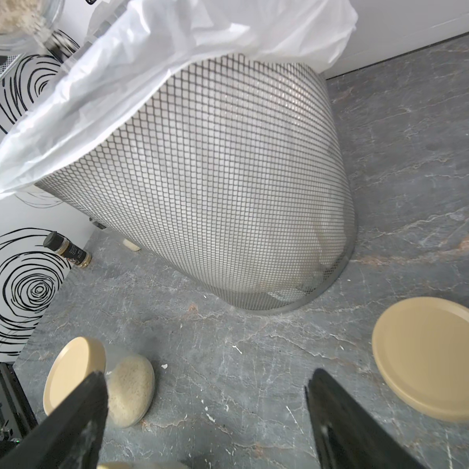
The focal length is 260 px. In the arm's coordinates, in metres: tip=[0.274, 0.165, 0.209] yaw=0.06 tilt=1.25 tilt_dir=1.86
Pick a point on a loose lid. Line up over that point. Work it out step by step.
Loose lid: at (441, 357)
Spot straight below the gripper: (346, 439)
Error right in the picture ~ 0.087 m
Error up in the picture ~ 0.042 m
Picture right, in the arm's axes = (cos(yaw), sin(yaw)) = (cos(0.06), sin(0.06)) = (0.998, 0.060)
Picture up, in the arm's axes = (-sin(yaw), cos(yaw)) = (-0.060, 0.998)
Move = error right * picture right + error up * picture up = 0.087 * (0.998, 0.060) + 0.042 * (-0.060, 0.998) = (0.084, 0.047) m
Goal = tip + move = (0.274, 0.165) + (0.084, 0.047) = (0.358, 0.212) m
Length of the move = sqrt(0.084**2 + 0.047**2) = 0.096 m
Lined up already (within 0.02 m)? 0.096 >= 0.02, so no
